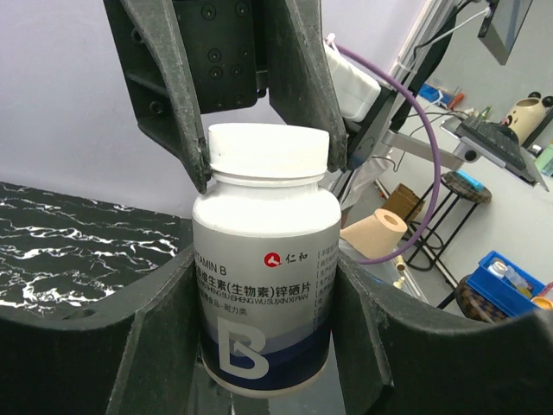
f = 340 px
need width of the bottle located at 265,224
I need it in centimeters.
about 4.5 cm
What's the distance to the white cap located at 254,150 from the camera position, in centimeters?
about 9.3 cm
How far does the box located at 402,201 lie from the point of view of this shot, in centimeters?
about 280.2 cm
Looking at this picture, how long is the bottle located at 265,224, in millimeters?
about 88 mm
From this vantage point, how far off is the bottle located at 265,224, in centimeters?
about 9.5 cm
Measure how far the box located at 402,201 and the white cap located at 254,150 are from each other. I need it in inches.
about 115.1 in
